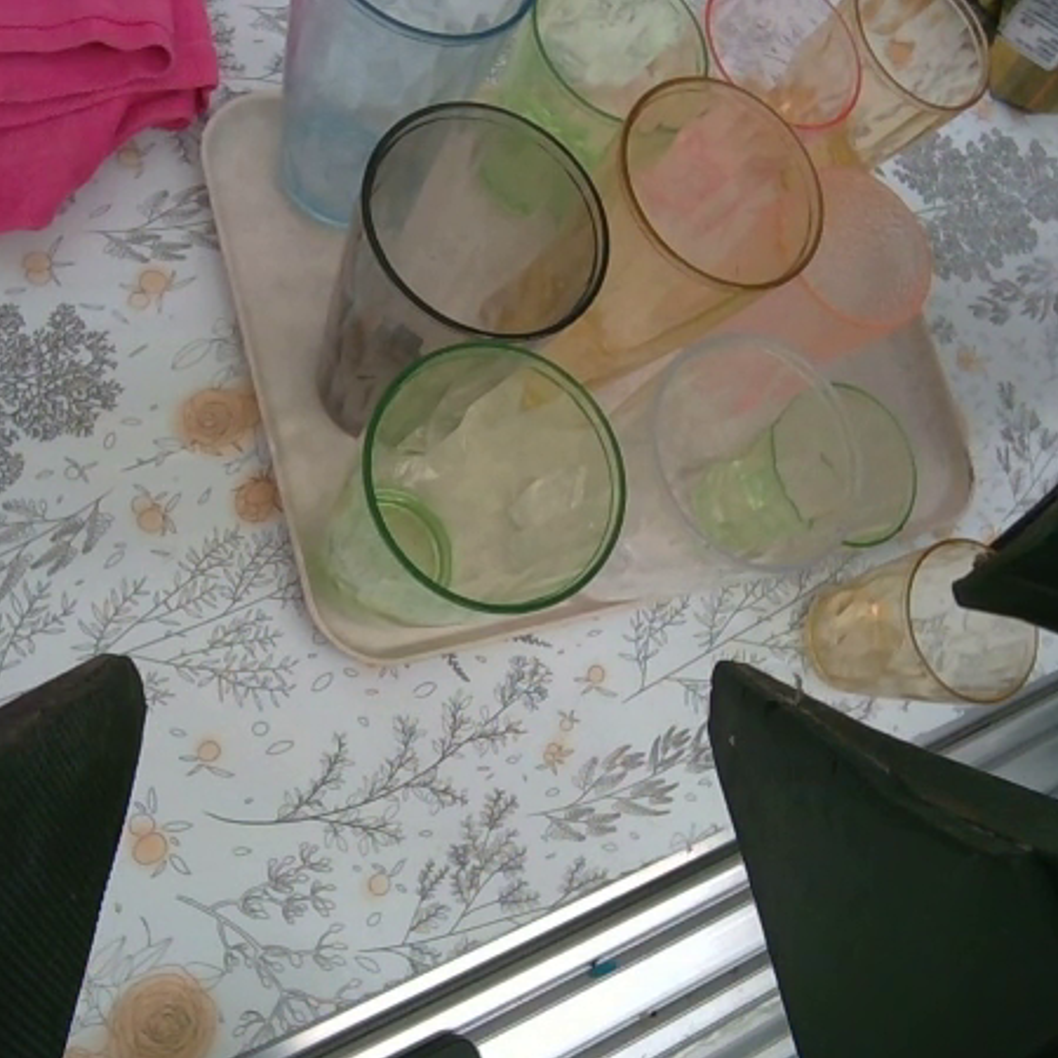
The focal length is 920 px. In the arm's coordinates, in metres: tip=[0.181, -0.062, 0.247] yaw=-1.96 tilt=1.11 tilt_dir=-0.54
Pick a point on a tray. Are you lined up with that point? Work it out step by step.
Tray: pixel (278, 252)
Going straight down, the gripper lands at: (258, 731)
Offset right in the picture ≈ -0.001 m
Offset up in the picture ≈ 0.214 m
Picture right, in the arm's axes = (cos(yaw), sin(yaw)) = (cos(-1.96), sin(-1.96)) = (-0.379, -0.925)
Picture up, in the arm's axes = (-sin(yaw), cos(yaw)) = (0.925, -0.379)
Move = offset right * picture right + offset up * picture up = -0.001 * (-0.379, -0.925) + 0.214 * (0.925, -0.379) = (0.198, -0.080) m
Target = tip + move = (0.181, -0.062) + (0.198, -0.080) = (0.379, -0.142) m
Length of the move = sqrt(0.198^2 + (-0.080)^2) = 0.214 m
Lined up (within 0.02 m)? 0.214 >= 0.02, so no
